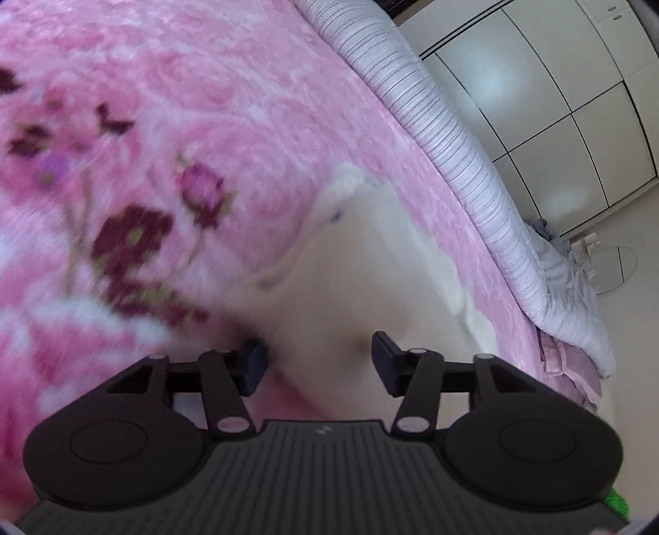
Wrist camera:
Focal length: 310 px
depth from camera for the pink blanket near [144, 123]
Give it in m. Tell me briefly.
Depth: 0.15 m.
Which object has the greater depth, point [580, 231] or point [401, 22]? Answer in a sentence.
The farther one is point [580, 231].
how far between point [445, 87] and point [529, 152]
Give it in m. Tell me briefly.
0.75 m
